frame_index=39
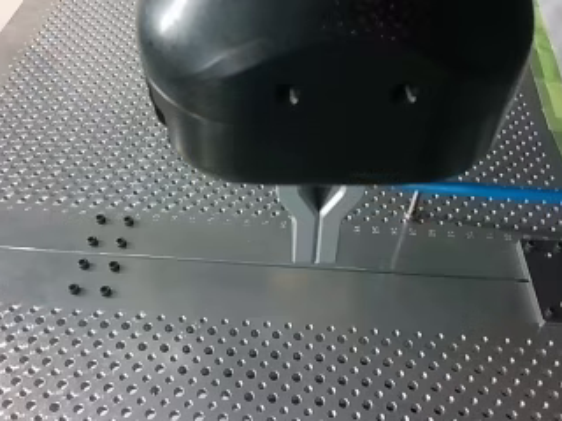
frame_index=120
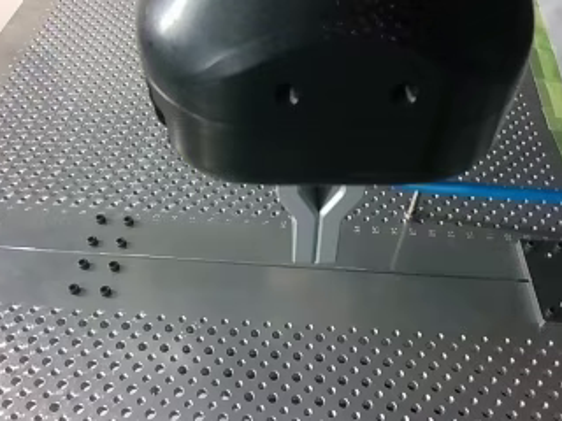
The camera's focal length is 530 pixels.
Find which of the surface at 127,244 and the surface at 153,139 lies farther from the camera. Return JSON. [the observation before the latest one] {"answer": "surface at 153,139"}
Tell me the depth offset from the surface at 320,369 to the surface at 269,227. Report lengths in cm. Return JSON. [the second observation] {"answer_cm": 10.8}
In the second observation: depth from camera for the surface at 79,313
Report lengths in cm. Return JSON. {"answer_cm": 50.2}
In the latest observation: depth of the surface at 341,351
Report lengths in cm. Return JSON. {"answer_cm": 47.9}
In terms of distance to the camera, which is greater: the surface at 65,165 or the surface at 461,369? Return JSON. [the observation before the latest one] {"answer": "surface at 65,165"}
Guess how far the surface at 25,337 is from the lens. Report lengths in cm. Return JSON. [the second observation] {"answer_cm": 48.0}
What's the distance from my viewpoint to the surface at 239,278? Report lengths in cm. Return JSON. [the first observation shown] {"answer_cm": 53.0}
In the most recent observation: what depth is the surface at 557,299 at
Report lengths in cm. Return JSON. {"answer_cm": 51.9}
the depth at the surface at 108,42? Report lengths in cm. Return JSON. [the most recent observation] {"answer_cm": 80.9}
